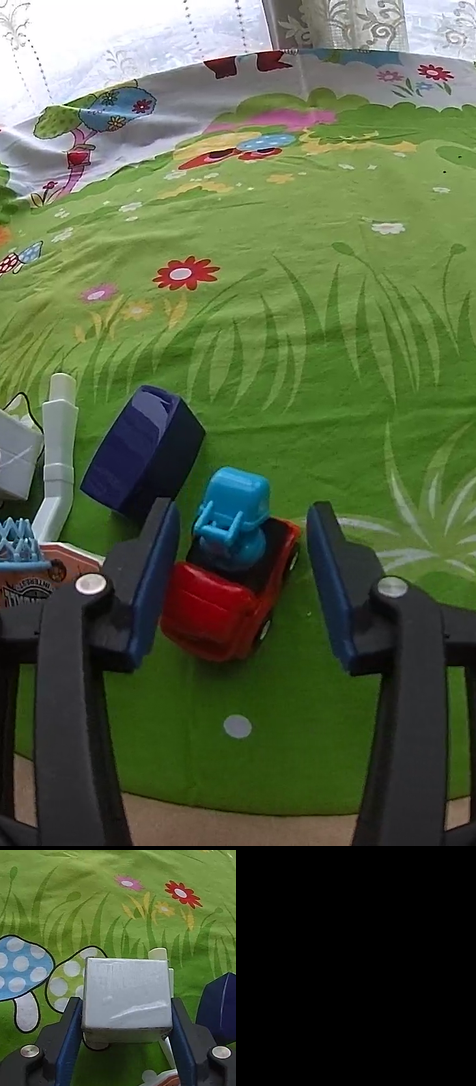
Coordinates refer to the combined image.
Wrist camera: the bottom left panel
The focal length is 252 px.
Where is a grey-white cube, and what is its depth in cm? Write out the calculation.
Position in the image: (129, 998)
Opposite edges: (82, 1004), (172, 993)
Size in pixels = √((172 − 82)² + (1004 − 993)²) = 91 px
Actual size ≈ 4.0 cm
Distance = focal length × actual size / size in pixels = 252 × 4.0 / 91 = 11.1 cm
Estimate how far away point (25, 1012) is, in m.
0.130
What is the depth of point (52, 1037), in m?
0.084
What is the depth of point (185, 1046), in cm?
8.2
